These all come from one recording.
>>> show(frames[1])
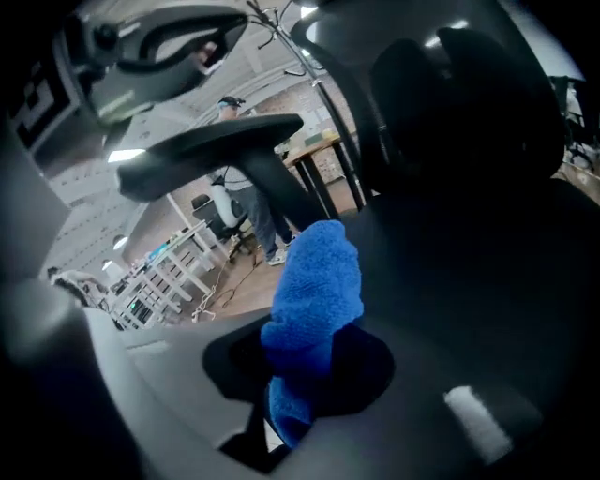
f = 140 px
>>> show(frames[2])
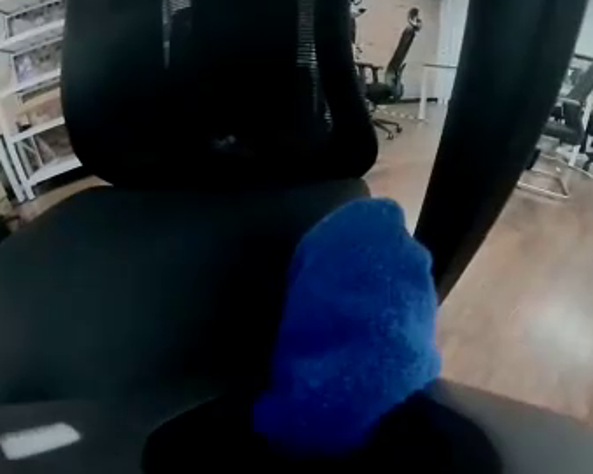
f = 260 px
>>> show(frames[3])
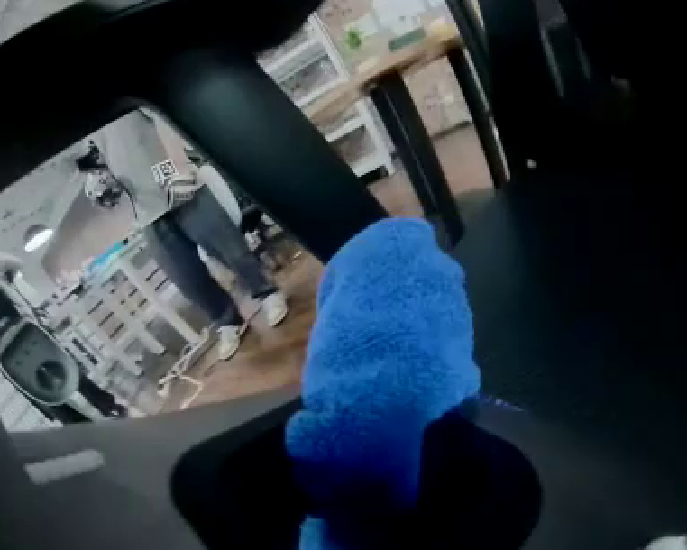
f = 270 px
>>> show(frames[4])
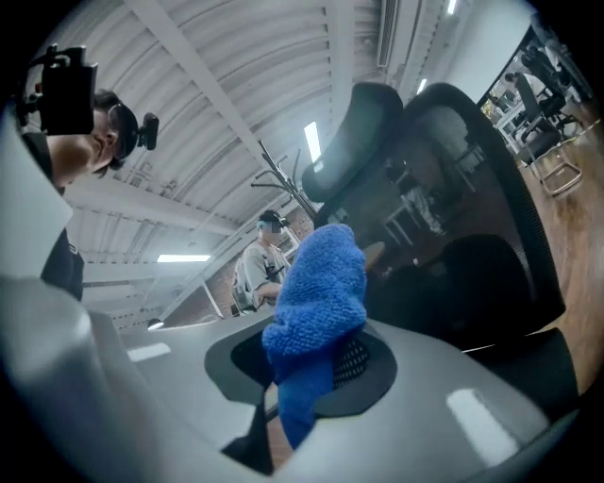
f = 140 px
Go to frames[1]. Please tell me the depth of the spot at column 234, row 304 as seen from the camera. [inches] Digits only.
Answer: 46.1
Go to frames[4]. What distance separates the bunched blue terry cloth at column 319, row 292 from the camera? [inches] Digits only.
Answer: 2.9
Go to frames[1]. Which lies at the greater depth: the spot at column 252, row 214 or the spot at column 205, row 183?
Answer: spot at column 205, row 183
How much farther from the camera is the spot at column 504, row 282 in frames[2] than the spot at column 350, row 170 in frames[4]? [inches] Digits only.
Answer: 19.1
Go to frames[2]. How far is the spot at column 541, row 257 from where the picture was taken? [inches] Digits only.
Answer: 35.4
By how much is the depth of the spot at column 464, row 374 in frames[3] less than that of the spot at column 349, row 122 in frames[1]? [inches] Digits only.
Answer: 89.1
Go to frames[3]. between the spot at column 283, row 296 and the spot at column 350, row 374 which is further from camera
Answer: spot at column 283, row 296
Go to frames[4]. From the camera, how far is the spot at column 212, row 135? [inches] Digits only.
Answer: 54.9
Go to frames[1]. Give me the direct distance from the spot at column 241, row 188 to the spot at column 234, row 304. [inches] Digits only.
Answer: 40.1
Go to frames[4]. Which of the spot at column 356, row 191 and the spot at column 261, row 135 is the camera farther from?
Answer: spot at column 261, row 135
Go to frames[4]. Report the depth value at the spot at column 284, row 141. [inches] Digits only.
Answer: 84.9
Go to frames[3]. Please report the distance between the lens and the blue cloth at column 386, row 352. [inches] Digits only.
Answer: 2.9
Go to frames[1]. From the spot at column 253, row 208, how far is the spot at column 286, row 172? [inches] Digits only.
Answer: 40.9
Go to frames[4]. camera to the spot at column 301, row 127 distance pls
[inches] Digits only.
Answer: 82.0
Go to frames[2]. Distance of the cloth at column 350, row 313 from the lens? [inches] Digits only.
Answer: 3.1
